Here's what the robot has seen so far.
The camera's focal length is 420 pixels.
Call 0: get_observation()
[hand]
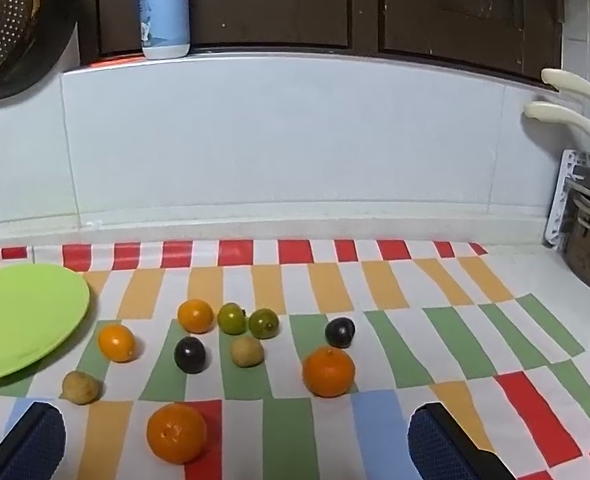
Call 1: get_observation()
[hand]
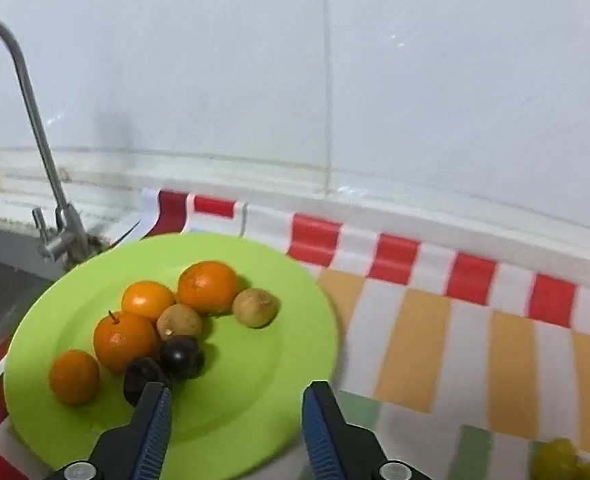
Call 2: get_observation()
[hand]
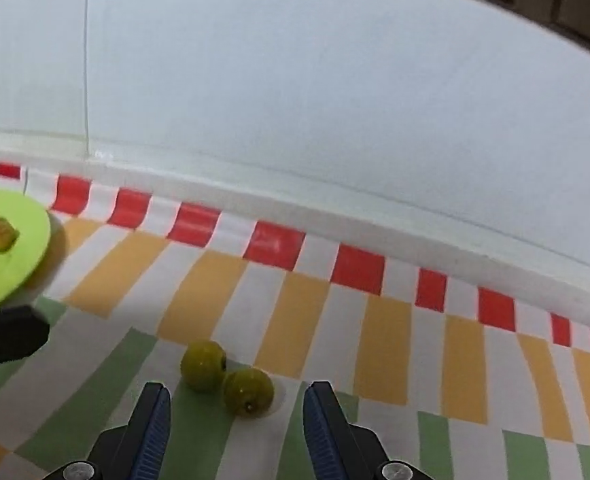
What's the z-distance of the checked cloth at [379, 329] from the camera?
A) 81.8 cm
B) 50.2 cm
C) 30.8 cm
C)
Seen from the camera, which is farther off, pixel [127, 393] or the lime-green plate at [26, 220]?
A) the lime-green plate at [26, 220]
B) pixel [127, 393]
A)
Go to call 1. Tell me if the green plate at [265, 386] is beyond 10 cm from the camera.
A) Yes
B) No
A)
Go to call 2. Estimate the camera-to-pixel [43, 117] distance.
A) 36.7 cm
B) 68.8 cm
A)
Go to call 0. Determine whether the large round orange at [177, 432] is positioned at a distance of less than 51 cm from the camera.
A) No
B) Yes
B)
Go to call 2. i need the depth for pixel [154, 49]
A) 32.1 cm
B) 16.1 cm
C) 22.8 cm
A)
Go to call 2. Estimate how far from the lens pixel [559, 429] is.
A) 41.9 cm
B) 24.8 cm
B)
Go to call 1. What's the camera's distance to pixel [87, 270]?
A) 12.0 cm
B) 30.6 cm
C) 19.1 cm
B)
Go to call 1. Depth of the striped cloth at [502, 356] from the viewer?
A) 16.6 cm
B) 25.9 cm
B)
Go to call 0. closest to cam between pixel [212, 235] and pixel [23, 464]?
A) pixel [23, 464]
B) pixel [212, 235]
A)
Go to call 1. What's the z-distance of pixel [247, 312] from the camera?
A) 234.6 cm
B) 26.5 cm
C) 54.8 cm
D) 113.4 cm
B)
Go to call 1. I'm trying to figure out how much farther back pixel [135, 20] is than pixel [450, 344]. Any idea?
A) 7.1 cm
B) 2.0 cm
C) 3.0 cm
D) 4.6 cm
D)
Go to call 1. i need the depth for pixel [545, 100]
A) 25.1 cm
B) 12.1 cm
A)
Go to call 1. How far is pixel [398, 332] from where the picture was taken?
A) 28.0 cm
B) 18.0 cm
A)
